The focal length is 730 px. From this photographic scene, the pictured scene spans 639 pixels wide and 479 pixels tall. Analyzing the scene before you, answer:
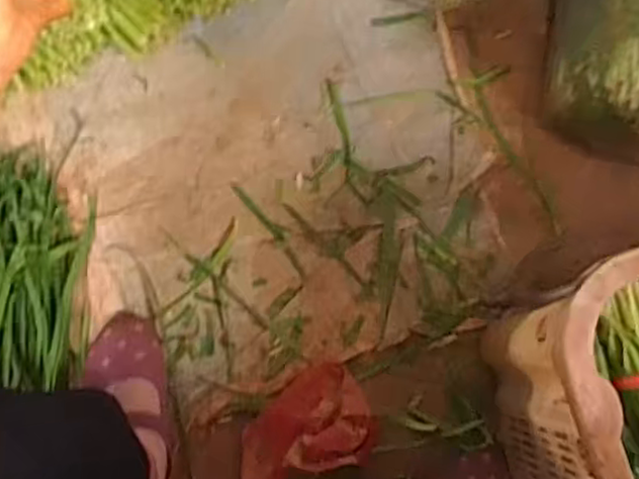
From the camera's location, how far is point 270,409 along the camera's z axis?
0.844 meters

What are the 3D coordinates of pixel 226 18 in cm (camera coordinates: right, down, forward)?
(-11.7, -27.8, 92.0)

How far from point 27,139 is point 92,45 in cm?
13.9

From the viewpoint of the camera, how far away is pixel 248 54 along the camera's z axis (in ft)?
3.017

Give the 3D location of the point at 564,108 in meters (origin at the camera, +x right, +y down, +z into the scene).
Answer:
(0.292, -0.156, 0.878)

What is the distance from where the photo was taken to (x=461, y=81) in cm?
93.7

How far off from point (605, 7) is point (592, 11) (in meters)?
0.023

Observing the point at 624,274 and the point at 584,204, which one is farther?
the point at 584,204

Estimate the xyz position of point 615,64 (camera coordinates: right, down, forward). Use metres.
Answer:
(0.319, -0.189, 0.798)

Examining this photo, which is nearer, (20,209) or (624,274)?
(624,274)

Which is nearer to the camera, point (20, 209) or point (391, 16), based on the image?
point (20, 209)

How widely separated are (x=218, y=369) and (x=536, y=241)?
41.9 centimetres

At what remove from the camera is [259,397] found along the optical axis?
84.8 cm

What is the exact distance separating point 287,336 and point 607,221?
0.435 meters

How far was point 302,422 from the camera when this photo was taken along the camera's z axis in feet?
2.751

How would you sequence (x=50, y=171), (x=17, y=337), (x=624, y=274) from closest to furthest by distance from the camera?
1. (x=624, y=274)
2. (x=17, y=337)
3. (x=50, y=171)

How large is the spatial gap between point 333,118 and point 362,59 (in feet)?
0.286

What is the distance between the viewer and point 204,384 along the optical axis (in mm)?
849

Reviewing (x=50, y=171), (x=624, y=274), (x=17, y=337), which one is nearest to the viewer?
(x=624, y=274)

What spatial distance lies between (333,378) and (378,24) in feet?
1.487

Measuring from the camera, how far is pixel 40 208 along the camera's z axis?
2.758ft

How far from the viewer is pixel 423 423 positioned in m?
0.856

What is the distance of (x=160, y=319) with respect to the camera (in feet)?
2.817
